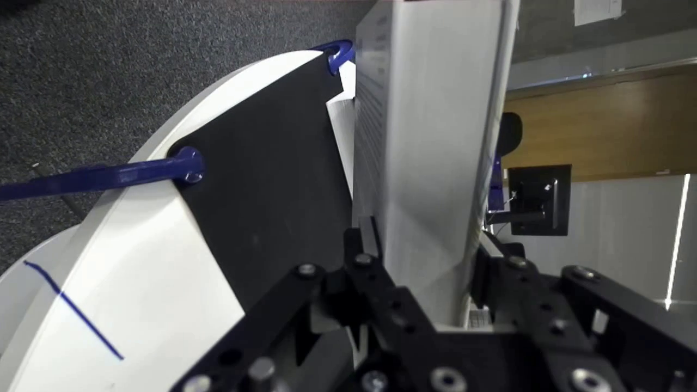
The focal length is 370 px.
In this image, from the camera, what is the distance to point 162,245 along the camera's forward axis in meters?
0.289

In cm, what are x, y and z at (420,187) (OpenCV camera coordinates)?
(2.8, -0.3, 13.3)

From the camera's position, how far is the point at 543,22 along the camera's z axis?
294.4cm

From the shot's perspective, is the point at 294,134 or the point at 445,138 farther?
the point at 294,134

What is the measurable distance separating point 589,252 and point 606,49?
8.002 ft

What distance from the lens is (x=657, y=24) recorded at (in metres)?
2.698

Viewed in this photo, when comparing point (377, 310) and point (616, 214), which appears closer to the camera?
point (377, 310)

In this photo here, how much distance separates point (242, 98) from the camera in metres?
0.383

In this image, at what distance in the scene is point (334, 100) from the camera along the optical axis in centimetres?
56.6

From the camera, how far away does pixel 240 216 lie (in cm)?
36.9

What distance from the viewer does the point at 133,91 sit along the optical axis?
3.494 ft

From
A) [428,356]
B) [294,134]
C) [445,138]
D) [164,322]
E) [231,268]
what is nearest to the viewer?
[428,356]

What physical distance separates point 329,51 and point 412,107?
0.475 meters

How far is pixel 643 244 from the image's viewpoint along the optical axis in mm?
4322

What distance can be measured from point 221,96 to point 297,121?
12.6cm

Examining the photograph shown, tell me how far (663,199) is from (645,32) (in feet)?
7.422

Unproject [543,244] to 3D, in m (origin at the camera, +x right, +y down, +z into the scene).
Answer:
(2.528, 0.615, 4.695)

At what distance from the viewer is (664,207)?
4.130 metres

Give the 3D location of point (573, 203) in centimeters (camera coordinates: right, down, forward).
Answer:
(273.4, 10.1, 441.9)

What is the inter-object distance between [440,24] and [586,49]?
359.8 cm

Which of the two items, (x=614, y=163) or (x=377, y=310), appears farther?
(x=614, y=163)

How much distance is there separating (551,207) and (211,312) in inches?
107.54

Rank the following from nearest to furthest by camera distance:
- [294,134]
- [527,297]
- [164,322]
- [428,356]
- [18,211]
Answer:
[428,356]
[527,297]
[164,322]
[294,134]
[18,211]
